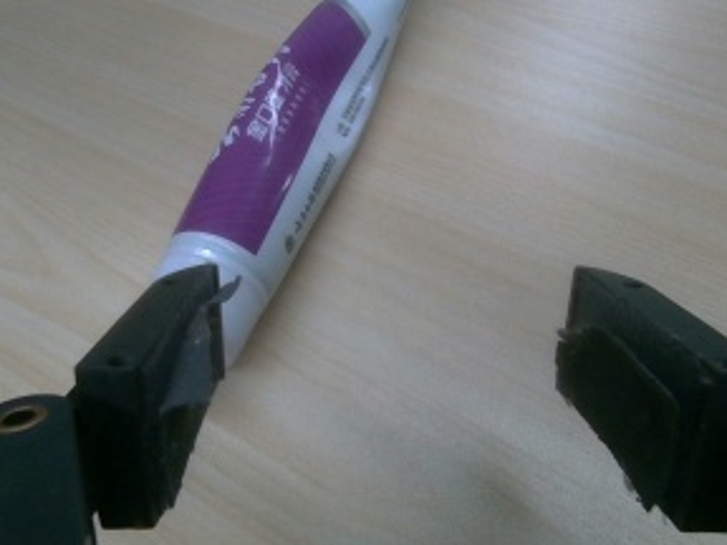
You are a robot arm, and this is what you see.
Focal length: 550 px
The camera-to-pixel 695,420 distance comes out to 67 mm.
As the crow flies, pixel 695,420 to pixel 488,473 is 71 mm.
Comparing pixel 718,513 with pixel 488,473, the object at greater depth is pixel 488,473.
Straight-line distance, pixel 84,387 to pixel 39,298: 115 mm.
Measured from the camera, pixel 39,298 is 160 mm away.
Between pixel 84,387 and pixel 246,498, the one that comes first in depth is pixel 84,387.
